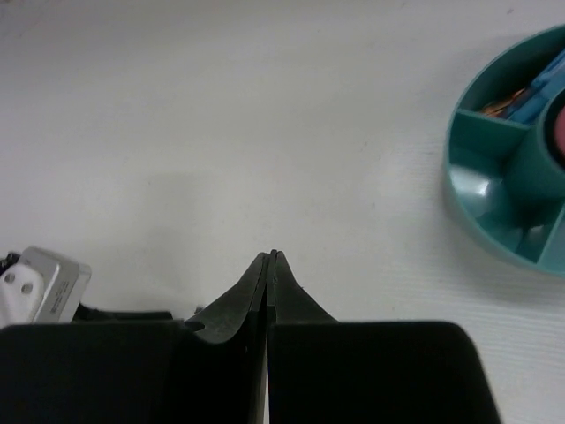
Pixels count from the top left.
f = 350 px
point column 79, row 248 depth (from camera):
46.4 centimeters
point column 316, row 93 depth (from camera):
35.9 centimeters
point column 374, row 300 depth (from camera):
31.0 centimeters
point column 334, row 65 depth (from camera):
35.6 centimeters
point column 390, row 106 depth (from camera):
32.8 centimeters
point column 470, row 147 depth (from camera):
24.5 centimeters
